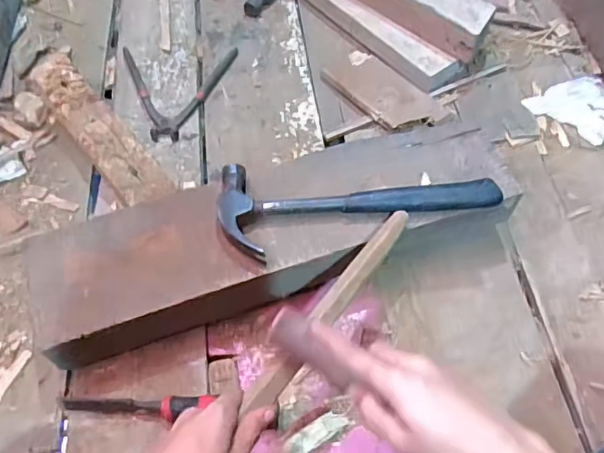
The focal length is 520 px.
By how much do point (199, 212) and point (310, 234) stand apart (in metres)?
0.133

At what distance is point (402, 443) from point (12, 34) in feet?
3.061

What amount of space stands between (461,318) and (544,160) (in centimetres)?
29.2

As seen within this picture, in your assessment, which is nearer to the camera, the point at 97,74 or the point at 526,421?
the point at 526,421

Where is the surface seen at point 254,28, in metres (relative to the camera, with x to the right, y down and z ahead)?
(-0.083, -0.348, 0.924)

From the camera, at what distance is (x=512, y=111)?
80.9 centimetres

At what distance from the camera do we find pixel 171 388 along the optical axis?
1.955 feet

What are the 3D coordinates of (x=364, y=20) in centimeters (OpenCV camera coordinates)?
(10.6, -35.0, 88.8)

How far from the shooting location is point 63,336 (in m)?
0.543

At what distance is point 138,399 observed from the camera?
587 millimetres

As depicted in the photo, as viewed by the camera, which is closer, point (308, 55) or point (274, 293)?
point (274, 293)

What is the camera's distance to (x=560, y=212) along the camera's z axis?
0.718 metres

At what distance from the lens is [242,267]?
577mm

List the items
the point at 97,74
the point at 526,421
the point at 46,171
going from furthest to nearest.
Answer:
the point at 97,74
the point at 46,171
the point at 526,421

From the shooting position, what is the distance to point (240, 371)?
1.998 ft

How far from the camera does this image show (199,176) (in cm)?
76.1

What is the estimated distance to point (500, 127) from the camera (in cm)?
78.8

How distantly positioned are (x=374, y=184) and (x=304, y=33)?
0.415 metres

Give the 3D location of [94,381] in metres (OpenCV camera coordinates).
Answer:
(-0.239, 0.179, 0.604)

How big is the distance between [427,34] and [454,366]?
0.524 meters

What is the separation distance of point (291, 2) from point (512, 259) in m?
0.617

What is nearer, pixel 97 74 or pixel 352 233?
pixel 352 233

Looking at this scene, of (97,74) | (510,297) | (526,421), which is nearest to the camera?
(526,421)
